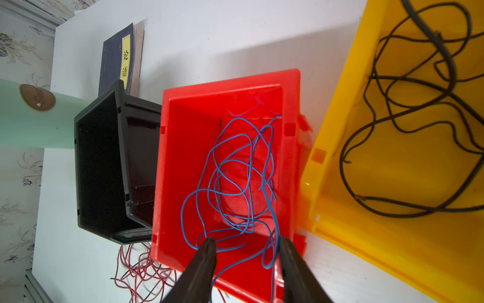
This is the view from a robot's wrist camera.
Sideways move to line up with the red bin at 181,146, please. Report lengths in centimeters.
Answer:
left by 6.3
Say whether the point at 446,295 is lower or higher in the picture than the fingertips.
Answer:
lower
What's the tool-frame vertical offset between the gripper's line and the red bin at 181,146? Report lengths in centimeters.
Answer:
up by 1.6
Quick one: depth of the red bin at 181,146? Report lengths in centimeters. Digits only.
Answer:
16.7
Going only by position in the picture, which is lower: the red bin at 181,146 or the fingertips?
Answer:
the fingertips
